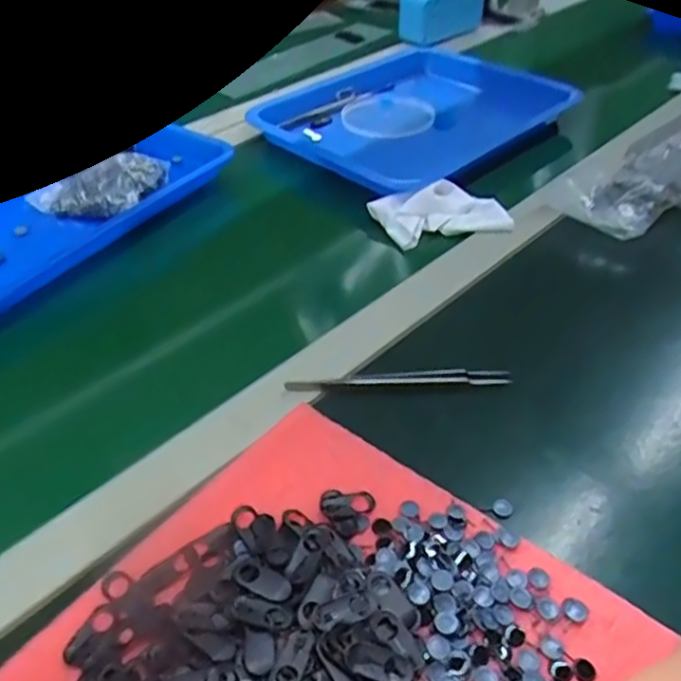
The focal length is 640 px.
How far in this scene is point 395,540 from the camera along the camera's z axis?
0.349m

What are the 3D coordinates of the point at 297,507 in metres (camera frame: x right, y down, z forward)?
(-0.025, 0.096, 0.365)

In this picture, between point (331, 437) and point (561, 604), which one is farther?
point (331, 437)

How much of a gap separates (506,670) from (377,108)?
68.6 cm

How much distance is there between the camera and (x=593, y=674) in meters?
0.300

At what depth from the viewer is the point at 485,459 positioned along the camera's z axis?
0.397 metres

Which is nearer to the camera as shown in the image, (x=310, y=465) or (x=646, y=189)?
(x=310, y=465)

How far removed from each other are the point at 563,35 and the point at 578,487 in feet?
3.785

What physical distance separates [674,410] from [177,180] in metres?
0.481

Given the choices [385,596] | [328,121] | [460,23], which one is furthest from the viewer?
[460,23]

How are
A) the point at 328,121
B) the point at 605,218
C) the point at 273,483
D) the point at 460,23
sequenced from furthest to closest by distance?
1. the point at 460,23
2. the point at 328,121
3. the point at 605,218
4. the point at 273,483

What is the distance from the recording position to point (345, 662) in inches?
11.70

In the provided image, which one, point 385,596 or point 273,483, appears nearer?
point 385,596

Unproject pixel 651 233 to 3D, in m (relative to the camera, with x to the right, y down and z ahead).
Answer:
(0.289, -0.099, 0.596)

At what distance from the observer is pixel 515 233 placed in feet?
1.957

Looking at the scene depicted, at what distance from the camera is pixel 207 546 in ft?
1.131

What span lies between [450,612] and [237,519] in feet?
0.404

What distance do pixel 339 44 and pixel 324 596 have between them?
3.163 ft

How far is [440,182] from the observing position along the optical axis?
2.039ft

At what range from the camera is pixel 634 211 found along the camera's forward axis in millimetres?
601

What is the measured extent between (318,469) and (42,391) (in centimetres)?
50.9

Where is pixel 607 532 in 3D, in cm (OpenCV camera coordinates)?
(15.4, 11.1, 36.9)

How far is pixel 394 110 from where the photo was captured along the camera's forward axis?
0.812m
